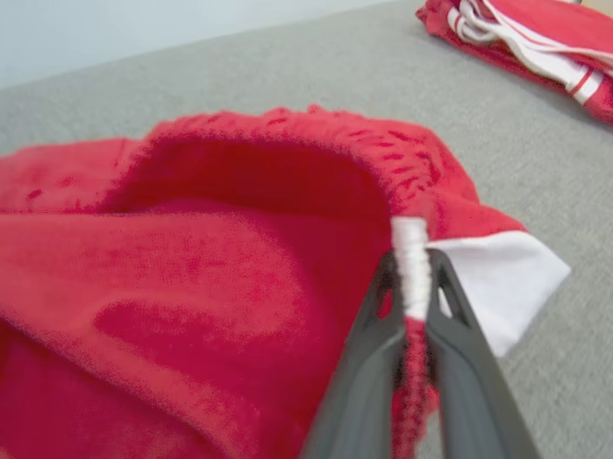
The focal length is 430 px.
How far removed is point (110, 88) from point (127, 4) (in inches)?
9.87

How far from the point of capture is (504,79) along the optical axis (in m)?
0.289

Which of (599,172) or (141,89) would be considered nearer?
(599,172)

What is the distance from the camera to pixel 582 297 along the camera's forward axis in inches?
6.11

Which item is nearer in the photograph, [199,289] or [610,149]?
[199,289]

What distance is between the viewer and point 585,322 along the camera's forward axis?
5.80 inches

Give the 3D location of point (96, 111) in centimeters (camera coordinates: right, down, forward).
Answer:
(-10.5, -6.0, 24.5)

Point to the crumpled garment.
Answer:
(107, 289)

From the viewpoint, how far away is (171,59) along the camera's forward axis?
0.995 feet

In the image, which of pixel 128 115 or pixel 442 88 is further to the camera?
pixel 442 88

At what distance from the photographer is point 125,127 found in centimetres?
23.1

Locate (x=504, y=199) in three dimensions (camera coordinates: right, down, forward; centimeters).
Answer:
(9.6, -1.5, 19.4)

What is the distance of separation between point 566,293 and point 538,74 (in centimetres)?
20.1

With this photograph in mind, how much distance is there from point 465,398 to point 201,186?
0.408 feet

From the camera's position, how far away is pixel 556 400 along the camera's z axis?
12.7 centimetres

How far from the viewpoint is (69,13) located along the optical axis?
0.440 meters

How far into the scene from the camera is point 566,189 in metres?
0.201

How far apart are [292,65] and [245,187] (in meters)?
0.165
